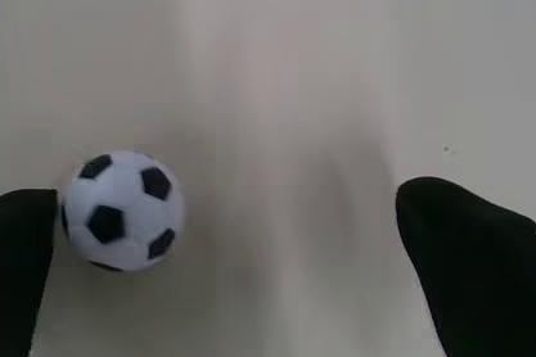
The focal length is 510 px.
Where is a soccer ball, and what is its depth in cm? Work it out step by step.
Position in the image: (122, 202)
Edge pixels: (73, 178), (173, 244)
Apparent span = sqrt((173 - 73)^2 + (244 - 178)^2) = 120 px
True span: about 2.2 cm
Depth = focal length * true span / apparent span = 510 * 2.2 / 120 = 9.3 cm
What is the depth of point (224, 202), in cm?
11.2
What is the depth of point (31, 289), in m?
0.080
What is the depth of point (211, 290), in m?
0.105
